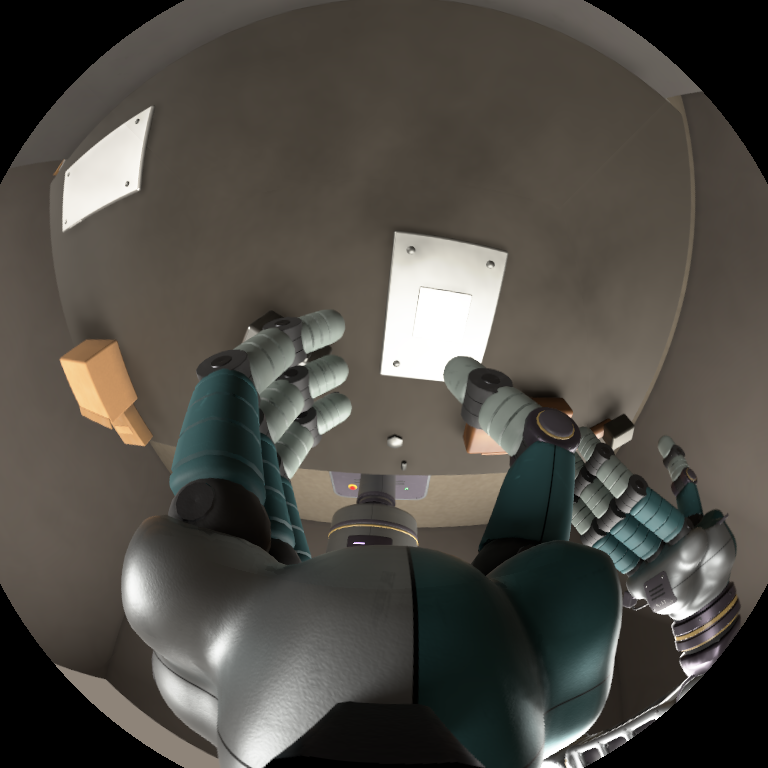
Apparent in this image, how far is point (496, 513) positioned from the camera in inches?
3.59

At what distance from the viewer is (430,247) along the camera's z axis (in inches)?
11.99

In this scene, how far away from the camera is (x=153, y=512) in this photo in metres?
1.71

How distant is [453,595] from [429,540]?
2.44m

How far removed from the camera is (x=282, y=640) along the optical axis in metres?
0.02

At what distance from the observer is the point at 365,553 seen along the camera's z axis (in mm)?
44

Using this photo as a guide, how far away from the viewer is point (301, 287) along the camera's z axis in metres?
0.35

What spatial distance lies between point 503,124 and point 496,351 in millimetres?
354

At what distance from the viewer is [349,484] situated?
1348 mm

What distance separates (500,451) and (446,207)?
1.345 feet

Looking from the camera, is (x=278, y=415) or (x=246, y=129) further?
(x=246, y=129)

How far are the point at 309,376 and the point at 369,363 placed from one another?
0.24 metres

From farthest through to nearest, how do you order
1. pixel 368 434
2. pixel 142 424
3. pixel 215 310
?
pixel 142 424 → pixel 368 434 → pixel 215 310

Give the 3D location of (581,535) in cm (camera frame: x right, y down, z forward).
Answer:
(22.8, 17.5, 20.4)

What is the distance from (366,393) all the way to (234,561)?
0.41 metres

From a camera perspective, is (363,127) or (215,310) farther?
(215,310)

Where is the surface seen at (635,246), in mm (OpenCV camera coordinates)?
(436, -239, 254)

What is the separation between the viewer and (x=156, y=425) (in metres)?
0.54

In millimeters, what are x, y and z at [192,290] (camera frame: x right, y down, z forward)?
(-332, -162, 347)

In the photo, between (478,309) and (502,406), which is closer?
(502,406)

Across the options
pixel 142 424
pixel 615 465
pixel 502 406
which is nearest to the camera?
pixel 502 406

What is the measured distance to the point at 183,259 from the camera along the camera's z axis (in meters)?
0.32

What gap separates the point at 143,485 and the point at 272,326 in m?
2.94
